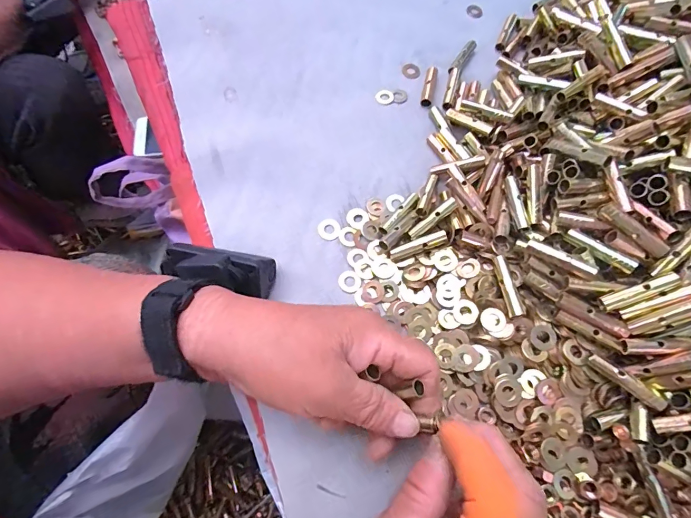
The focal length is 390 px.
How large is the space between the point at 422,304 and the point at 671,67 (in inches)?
10.45

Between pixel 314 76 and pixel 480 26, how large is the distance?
0.184m

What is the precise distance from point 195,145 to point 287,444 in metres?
0.234

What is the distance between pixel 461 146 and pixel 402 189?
0.207 ft

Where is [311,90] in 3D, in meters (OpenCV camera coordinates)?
(-0.031, -0.152, 0.353)

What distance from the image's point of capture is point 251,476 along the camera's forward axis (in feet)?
1.655

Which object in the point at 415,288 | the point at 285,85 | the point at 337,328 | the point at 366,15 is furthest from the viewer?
the point at 366,15

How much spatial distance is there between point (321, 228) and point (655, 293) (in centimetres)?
22.1

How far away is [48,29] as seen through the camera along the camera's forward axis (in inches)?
22.09

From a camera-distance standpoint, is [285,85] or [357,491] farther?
[285,85]

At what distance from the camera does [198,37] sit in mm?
356

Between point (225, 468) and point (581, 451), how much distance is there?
1.462 ft

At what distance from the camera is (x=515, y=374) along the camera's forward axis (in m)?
0.259

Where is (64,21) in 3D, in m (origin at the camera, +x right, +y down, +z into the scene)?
(-0.404, -0.342, 0.563)

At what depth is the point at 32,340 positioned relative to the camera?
0.219 meters

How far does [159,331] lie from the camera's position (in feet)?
0.669

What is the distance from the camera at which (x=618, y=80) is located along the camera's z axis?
0.320m

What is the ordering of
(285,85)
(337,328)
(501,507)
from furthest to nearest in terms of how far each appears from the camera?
(285,85) → (337,328) → (501,507)

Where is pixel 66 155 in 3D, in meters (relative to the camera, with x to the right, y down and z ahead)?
(-0.449, -0.166, 0.629)

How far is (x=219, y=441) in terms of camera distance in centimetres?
54.4

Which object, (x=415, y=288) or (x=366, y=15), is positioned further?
(x=366, y=15)

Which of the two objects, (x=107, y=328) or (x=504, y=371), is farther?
(x=504, y=371)

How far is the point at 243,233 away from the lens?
299 millimetres
